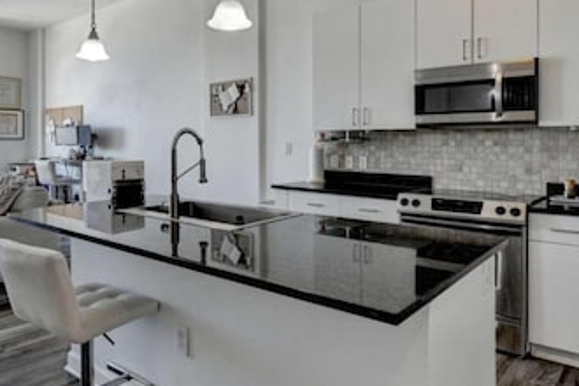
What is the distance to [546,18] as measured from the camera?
322cm

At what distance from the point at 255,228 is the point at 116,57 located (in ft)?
16.7

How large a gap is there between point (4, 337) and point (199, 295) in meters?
1.84

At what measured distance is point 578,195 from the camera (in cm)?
345

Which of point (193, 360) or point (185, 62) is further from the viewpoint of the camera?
point (185, 62)

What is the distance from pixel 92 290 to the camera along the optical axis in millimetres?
2177

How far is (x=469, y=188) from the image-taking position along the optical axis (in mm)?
3886

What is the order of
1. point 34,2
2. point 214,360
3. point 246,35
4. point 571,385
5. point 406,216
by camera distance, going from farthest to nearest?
point 34,2
point 246,35
point 406,216
point 571,385
point 214,360

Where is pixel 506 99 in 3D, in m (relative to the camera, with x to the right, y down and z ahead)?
(1.35, -0.62, 3.36)

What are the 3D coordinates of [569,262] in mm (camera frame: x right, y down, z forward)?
(1506, 359, 3092)

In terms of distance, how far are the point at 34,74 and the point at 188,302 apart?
7182mm

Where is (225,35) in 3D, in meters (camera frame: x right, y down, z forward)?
(-0.70, -1.67, 4.94)

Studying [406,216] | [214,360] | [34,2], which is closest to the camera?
[214,360]

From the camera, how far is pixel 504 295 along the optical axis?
327cm

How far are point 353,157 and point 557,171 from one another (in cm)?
145

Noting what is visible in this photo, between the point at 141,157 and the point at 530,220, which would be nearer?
the point at 530,220

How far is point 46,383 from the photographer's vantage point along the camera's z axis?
2483mm

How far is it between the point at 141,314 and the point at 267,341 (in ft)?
1.91

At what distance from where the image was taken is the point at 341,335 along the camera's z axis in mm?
1645

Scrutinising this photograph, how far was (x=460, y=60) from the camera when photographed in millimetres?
3497

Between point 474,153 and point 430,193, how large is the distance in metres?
0.53

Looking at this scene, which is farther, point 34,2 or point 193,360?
point 34,2

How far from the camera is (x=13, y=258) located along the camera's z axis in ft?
5.52
